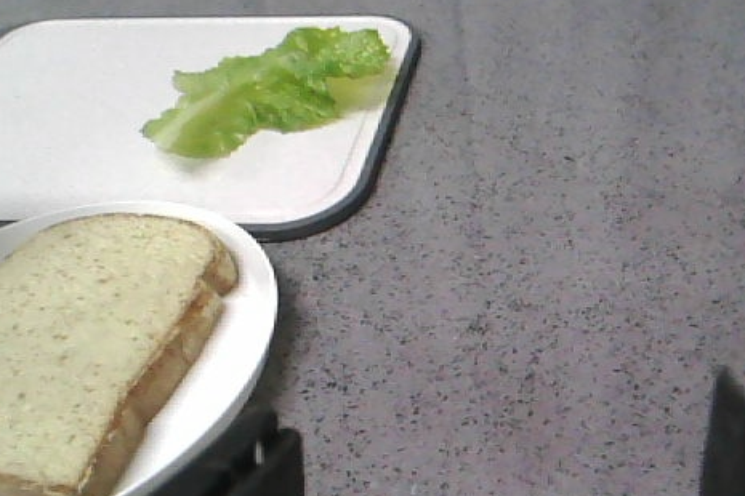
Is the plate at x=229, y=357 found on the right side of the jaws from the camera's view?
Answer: No
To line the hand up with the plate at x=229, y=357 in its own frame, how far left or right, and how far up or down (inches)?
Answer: left by 4.2, then down by 3.4
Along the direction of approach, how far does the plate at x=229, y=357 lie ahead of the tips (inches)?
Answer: 7.4
